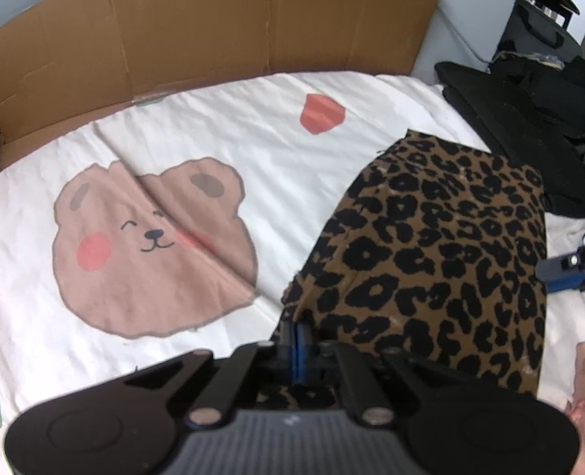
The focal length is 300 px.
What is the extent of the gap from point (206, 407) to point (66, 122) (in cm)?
51.1

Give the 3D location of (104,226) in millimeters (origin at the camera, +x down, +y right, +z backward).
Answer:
(-14, -167, -223)

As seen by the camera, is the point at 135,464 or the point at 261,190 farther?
the point at 261,190

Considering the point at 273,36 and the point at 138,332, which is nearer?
the point at 138,332

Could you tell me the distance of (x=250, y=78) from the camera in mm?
385

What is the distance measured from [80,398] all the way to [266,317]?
5.78 inches

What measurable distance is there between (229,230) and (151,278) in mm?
73

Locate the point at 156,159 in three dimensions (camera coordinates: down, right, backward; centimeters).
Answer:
(-8.2, -13.8, -26.9)

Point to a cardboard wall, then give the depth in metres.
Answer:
[215, 39], 0.319 metres

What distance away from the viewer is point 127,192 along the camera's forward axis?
24.0cm

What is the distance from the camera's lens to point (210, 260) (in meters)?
0.213

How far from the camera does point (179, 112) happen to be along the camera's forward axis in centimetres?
31.4

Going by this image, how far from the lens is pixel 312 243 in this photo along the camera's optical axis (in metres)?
0.230

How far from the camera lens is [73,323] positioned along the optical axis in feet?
0.578

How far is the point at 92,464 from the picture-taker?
3.4 centimetres

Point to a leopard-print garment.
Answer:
(433, 257)

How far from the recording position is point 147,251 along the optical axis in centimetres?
21.3

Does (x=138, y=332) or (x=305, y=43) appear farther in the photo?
(x=305, y=43)

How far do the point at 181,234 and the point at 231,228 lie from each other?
41mm
